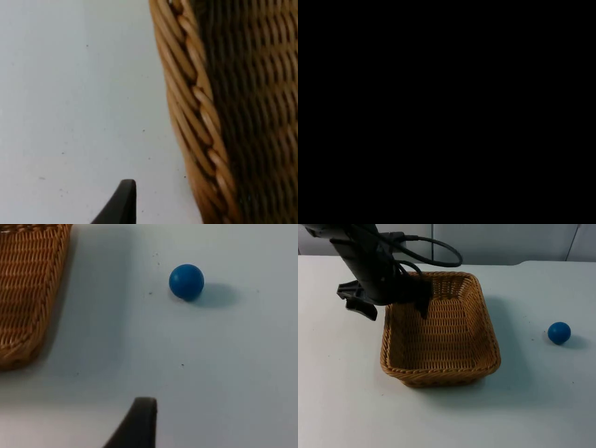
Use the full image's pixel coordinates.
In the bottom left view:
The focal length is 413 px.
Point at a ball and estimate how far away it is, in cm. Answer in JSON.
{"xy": [186, 281], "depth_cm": 50.5}
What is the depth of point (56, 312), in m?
0.541
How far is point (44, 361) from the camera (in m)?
0.492
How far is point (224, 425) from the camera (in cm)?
41.9
